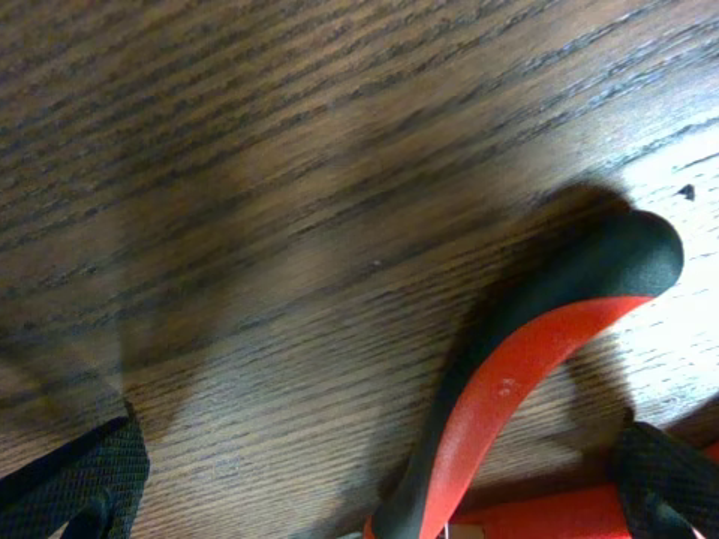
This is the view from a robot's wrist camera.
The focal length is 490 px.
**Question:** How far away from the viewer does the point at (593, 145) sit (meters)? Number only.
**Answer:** 0.070

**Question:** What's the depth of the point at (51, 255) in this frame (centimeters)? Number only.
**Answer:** 8.4

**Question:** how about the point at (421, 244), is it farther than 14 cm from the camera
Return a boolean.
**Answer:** false

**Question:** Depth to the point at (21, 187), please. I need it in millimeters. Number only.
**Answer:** 78

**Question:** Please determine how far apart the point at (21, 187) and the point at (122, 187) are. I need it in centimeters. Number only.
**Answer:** 1.6

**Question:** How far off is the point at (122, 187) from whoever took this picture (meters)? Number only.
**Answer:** 0.078

